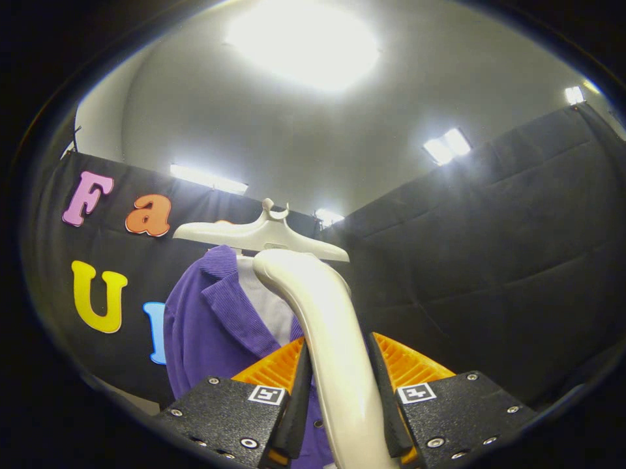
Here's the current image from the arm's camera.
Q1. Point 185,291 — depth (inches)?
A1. 10 inches

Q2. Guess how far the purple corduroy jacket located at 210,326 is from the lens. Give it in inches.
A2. 10 inches

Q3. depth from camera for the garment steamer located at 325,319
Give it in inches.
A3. 5 inches

